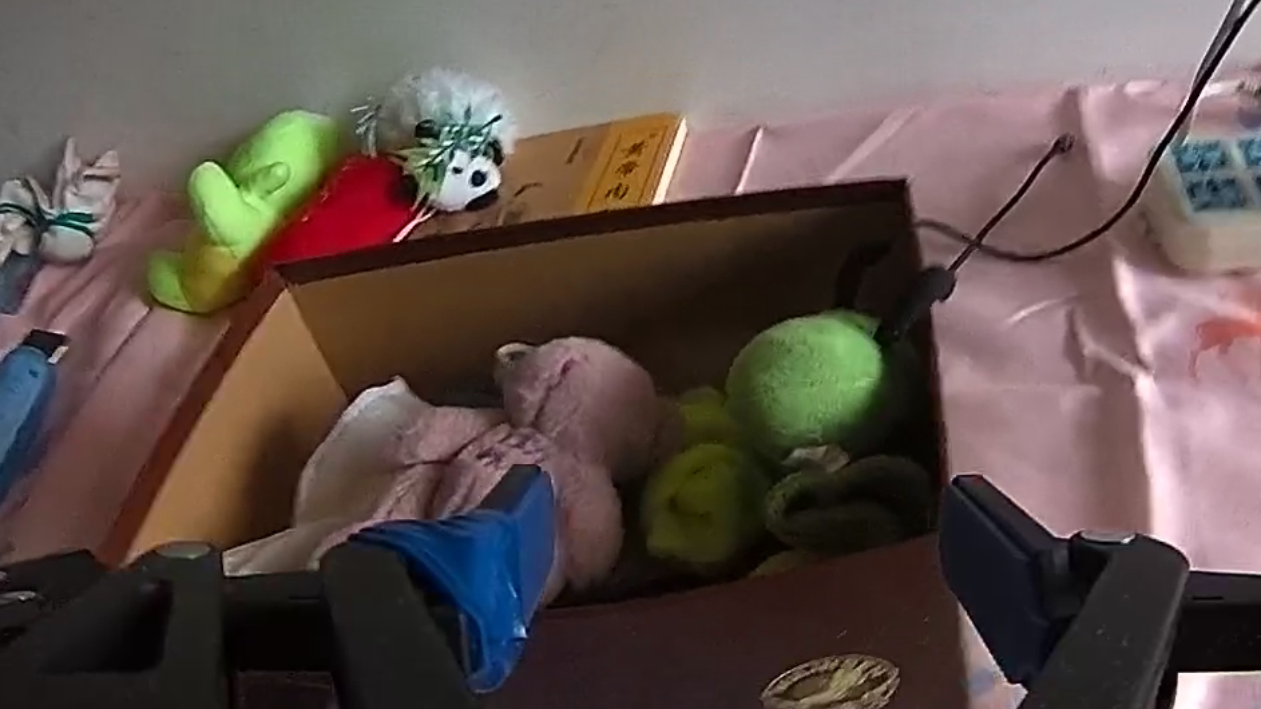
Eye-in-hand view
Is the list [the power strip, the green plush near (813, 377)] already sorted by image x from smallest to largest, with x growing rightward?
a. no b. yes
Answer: a
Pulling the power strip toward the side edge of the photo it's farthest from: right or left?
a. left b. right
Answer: a
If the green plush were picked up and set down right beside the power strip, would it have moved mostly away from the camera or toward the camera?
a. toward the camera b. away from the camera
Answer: b
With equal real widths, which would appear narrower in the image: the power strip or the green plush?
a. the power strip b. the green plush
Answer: a
